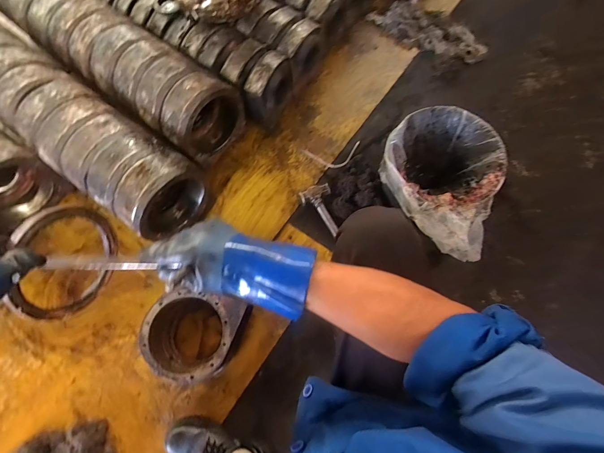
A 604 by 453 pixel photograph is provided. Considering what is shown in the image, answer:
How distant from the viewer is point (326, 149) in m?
1.002

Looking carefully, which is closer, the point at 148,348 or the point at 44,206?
the point at 148,348

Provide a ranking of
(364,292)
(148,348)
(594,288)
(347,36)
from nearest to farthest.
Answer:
1. (364,292)
2. (148,348)
3. (594,288)
4. (347,36)

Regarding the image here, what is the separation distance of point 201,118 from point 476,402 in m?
0.965

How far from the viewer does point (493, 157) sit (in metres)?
0.819

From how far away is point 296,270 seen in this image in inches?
14.86

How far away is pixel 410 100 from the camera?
1099 mm

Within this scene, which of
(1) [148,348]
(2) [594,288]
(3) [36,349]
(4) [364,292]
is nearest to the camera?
(4) [364,292]

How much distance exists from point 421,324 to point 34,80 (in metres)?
1.062

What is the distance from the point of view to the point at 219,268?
37.5 centimetres

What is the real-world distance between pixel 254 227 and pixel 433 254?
0.517 meters

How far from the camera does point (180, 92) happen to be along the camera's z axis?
783 millimetres

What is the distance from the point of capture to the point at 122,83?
2.730 feet

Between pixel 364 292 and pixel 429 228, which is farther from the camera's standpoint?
pixel 429 228

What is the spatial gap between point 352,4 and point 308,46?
12.18 inches

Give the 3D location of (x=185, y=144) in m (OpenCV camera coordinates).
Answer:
(-0.316, -0.221, 0.824)

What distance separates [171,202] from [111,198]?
0.186m

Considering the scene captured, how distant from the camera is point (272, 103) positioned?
931 millimetres

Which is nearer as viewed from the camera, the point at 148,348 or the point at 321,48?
the point at 148,348

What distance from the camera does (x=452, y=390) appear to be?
12.74 inches

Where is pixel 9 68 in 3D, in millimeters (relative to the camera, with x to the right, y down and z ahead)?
(-769, -416, 801)

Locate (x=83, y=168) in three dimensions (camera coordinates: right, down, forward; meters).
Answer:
(-0.541, -0.142, 0.754)

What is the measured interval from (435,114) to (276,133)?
0.493 m
